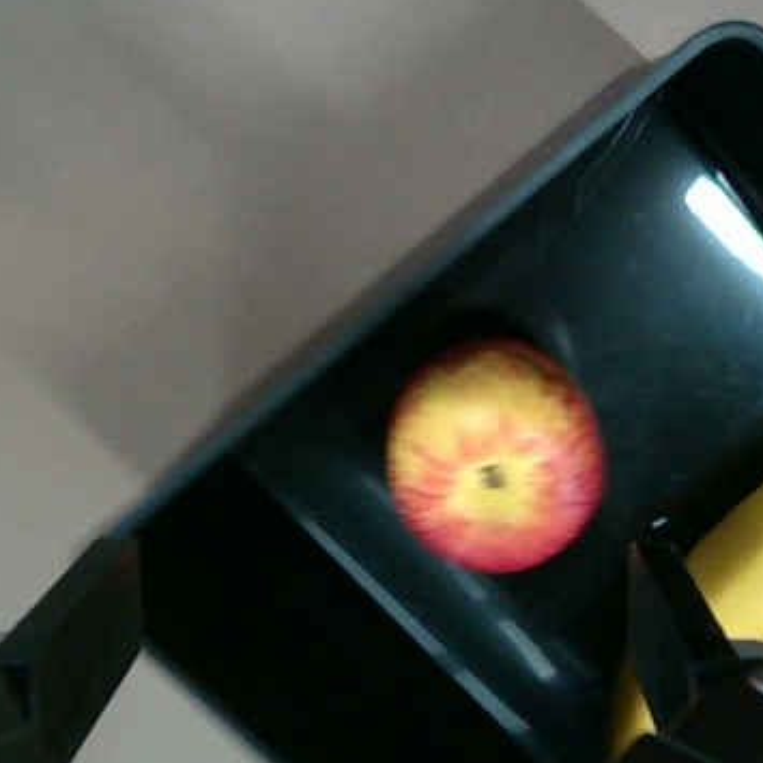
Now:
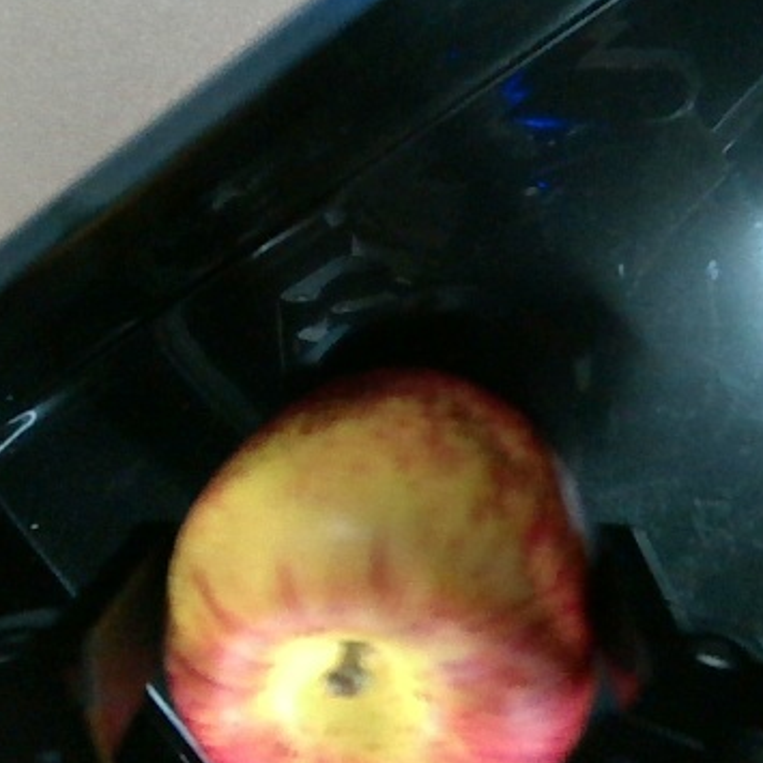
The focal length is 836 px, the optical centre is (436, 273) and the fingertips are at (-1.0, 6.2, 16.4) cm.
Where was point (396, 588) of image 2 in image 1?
[512, 432]
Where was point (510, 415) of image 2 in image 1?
[539, 354]
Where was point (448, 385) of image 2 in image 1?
[510, 343]
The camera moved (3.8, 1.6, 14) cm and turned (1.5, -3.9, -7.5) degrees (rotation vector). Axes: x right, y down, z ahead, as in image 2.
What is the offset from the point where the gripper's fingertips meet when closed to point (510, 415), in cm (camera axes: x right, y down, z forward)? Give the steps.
Same point in image 1: (539, 354)
Lens distortion: small
Without the rotation = (539, 354) rotated by (-1.5, 3.9, 7.5) degrees = (584, 394)
Parallax in x = 584 - 510 = 74 px
Pixels from centre = 584 - 436 = 148 px
Depth = (focal length * move right - pixels from centre * move ahead) / parallax = (836 * 3.8 - 148 * 14) / 74 = (3176.8 - 2072) / 74 = 1104.8 / 74 = 14.9 cm
Right of the camera = (x - centre x) * depth / focal length = (510 - 436) * 14.9 / 836 = 1.3 cm
Down from the camera = (y - centre y) * depth / focal length = (415 - 273) * 14.9 / 836 = 2.5 cm
From the fingertips = (right, down, depth) - fingertips = (1.3, 2.5, 14.9) - (-1.0, 6.2, 16.4) = (2.3, -3.7, -1.5) cm
Between the fingers? no
